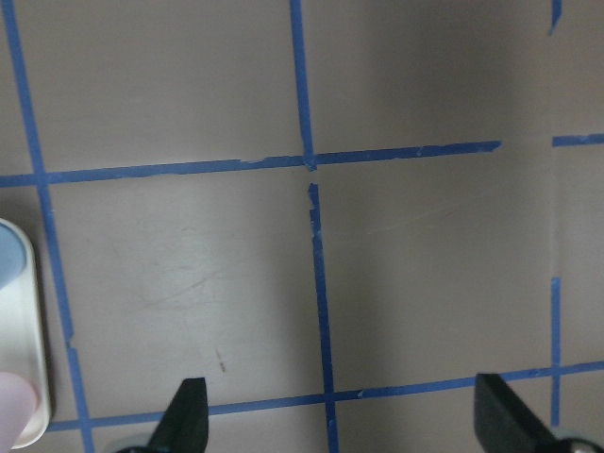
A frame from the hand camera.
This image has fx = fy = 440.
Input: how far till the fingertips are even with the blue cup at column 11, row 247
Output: 0.212 meters
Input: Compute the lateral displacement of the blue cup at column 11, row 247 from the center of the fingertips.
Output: left: 0.263 meters
